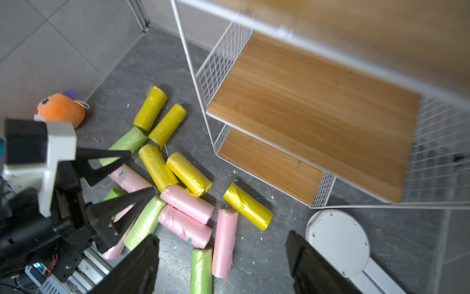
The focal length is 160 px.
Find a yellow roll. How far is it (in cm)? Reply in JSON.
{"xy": [240, 200], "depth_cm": 41.6}
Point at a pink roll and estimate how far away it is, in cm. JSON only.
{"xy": [196, 207], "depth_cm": 42.2}
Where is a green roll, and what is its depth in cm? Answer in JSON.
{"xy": [201, 261], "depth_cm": 38.9}
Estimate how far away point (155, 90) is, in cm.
53.1
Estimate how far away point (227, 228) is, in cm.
40.8
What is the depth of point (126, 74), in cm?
62.0
